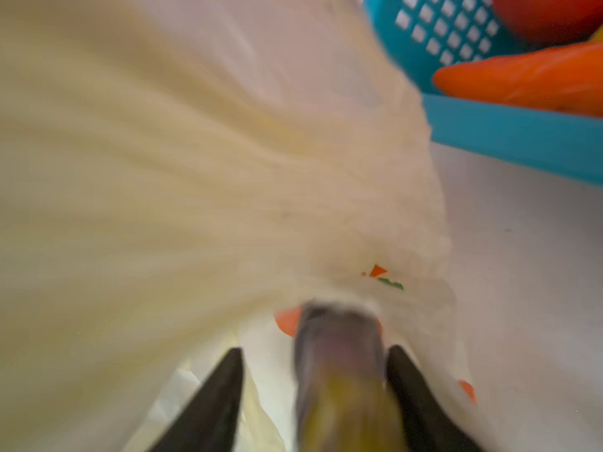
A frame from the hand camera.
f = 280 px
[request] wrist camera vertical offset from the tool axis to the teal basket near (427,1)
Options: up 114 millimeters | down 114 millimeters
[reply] up 114 millimeters
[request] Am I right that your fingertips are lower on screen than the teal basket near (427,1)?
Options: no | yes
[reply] yes
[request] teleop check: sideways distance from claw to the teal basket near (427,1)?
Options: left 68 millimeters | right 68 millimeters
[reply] right 68 millimeters
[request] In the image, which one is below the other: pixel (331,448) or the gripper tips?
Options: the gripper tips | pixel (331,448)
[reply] pixel (331,448)
